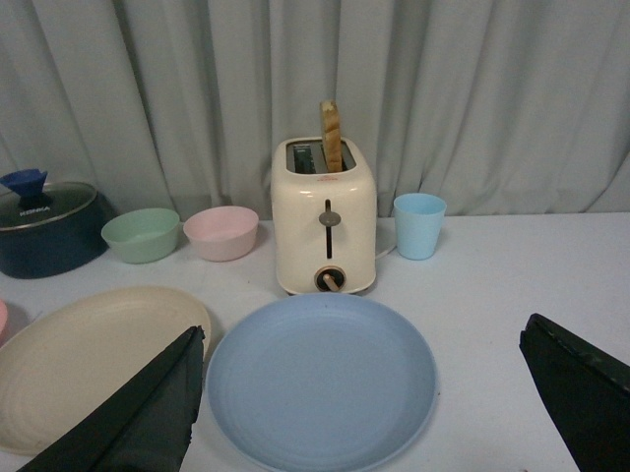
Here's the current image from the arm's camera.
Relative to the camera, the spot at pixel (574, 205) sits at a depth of 701 millimetres.
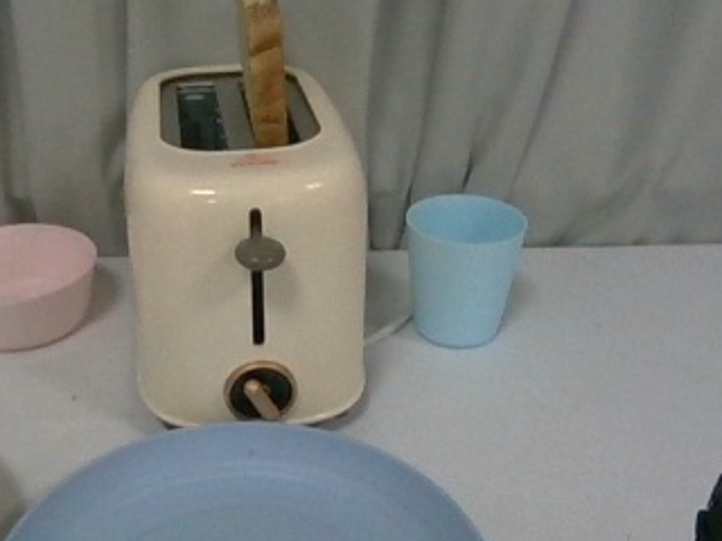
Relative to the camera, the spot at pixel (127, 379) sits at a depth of 556 millimetres.
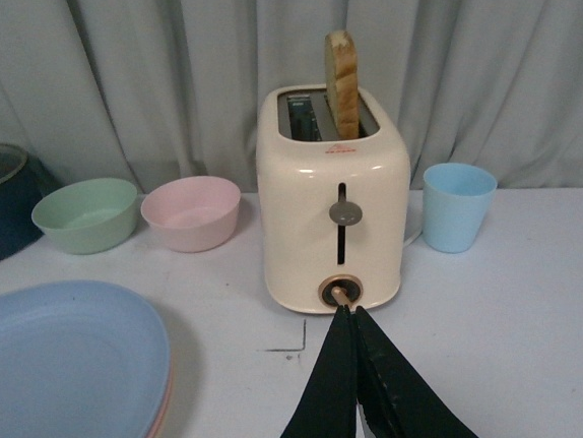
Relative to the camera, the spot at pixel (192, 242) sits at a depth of 461 millimetres.
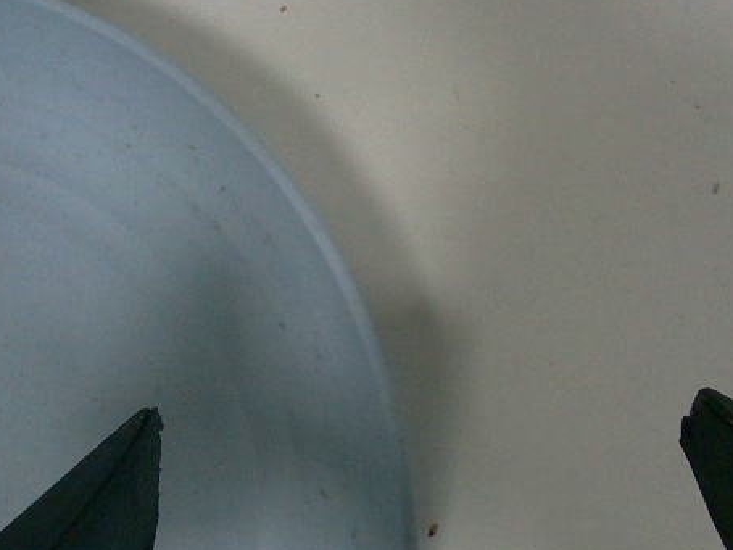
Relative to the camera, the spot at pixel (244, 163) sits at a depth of 120 millimetres.
